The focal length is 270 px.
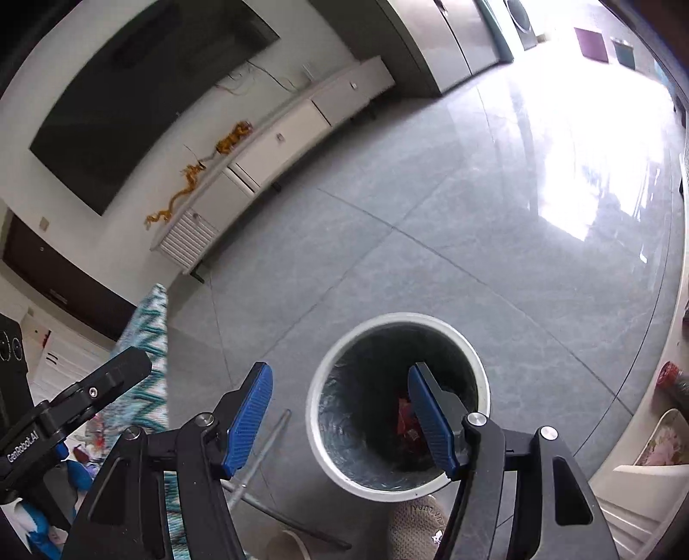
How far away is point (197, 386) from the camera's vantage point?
41.38 inches

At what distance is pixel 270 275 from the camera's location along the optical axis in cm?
112.7

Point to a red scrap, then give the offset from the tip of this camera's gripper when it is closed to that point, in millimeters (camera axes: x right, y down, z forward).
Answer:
(405, 418), offset (115, 177, 292)

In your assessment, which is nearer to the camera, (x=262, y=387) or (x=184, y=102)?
(x=262, y=387)

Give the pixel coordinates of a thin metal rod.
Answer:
(259, 457)

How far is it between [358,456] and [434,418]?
1.123ft

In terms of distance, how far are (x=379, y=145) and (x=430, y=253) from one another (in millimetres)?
807

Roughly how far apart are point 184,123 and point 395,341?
1.633 m

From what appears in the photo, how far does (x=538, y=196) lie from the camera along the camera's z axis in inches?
25.79

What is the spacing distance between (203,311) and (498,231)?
1.394 m

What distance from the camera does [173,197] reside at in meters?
1.319

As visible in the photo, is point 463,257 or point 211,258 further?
point 211,258

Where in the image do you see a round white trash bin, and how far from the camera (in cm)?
[317, 424], 35.4 cm

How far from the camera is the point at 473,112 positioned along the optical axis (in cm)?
101.4

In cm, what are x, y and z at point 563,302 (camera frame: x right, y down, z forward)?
(57.6, 1.2, 49.9)

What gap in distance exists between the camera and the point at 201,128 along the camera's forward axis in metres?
1.179

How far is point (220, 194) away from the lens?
127.3 centimetres

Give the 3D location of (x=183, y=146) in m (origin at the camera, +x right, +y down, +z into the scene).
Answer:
(-0.935, -0.900, 1.183)

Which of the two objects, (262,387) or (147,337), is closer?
(262,387)

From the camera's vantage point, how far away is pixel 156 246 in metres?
1.214
